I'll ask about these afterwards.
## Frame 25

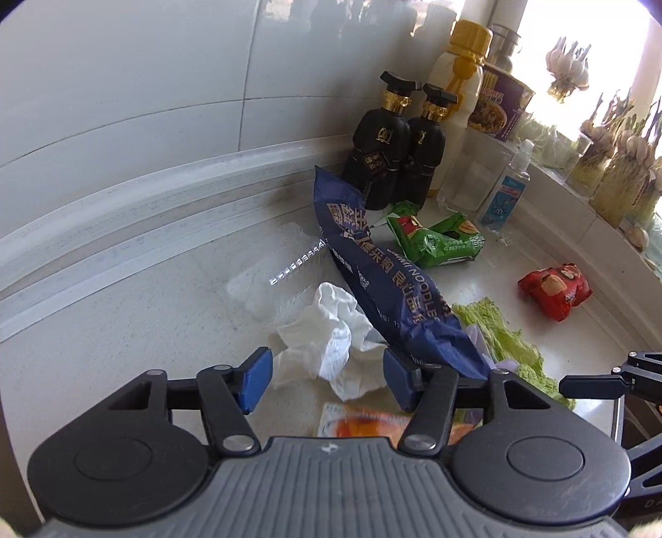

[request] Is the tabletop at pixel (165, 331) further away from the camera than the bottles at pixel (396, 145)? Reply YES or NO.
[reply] NO
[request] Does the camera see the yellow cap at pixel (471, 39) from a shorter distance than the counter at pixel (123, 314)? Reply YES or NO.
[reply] NO
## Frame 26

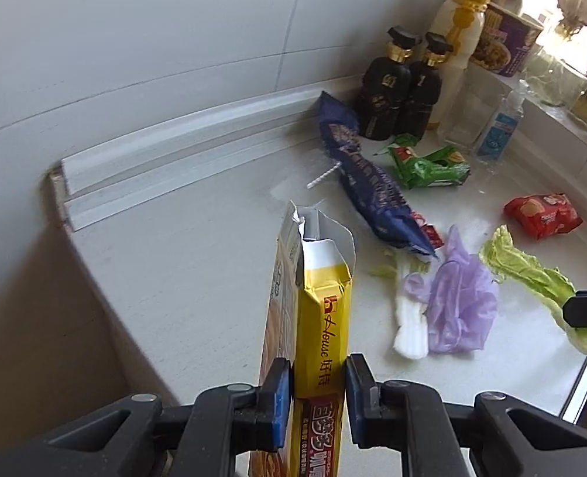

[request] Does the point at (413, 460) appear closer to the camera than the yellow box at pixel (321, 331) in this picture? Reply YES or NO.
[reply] YES
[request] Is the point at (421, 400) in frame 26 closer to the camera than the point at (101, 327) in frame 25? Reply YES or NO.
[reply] YES
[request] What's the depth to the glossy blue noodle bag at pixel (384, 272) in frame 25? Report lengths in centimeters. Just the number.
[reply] 20.4
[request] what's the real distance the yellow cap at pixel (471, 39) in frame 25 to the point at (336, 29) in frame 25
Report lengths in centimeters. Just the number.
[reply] 17.3
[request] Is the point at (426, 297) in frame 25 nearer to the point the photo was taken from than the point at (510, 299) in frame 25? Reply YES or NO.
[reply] YES
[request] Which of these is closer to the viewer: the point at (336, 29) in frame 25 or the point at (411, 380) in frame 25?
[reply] point at (411, 380) in frame 25
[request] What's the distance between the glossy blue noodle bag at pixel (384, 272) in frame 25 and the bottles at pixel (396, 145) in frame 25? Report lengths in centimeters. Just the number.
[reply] 16.7
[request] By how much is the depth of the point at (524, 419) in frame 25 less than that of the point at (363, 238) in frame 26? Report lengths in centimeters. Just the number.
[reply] 38.2
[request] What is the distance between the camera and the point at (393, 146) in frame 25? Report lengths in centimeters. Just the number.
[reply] 29.4
